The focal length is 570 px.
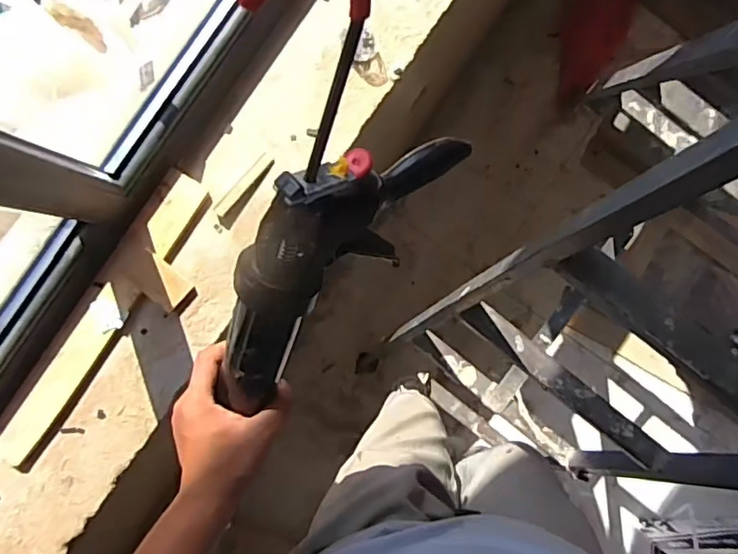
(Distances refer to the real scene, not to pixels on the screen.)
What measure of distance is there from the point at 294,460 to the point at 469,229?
2.751ft

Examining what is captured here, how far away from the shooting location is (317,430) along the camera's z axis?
1.650 meters

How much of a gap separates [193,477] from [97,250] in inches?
21.99

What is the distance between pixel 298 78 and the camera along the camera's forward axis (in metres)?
0.940

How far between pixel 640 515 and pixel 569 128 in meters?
1.149

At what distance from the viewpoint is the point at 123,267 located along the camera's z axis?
925 millimetres

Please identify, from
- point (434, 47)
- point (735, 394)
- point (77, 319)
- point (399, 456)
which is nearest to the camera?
point (735, 394)

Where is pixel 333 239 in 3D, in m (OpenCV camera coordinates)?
(-0.026, -0.028, 0.418)

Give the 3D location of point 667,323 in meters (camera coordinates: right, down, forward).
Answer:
(0.282, 0.044, 0.536)

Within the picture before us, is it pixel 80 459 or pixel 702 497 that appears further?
pixel 702 497

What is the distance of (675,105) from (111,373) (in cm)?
95.4

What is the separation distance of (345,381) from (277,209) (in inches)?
52.66

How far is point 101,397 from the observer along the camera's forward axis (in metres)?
0.945

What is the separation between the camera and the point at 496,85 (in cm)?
165.5

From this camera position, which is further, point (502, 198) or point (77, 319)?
point (502, 198)

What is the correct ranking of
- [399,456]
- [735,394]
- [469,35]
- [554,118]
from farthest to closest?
1. [554,118]
2. [469,35]
3. [399,456]
4. [735,394]

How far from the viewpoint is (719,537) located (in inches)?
58.02

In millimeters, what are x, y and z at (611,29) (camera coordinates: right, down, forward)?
(727, -741, 1695)

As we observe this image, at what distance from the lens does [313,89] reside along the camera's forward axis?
3.087 feet

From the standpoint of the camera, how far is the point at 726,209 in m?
1.584

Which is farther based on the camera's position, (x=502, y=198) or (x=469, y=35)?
(x=502, y=198)

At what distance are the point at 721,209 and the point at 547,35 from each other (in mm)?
703

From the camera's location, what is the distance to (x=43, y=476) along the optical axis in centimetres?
94.8
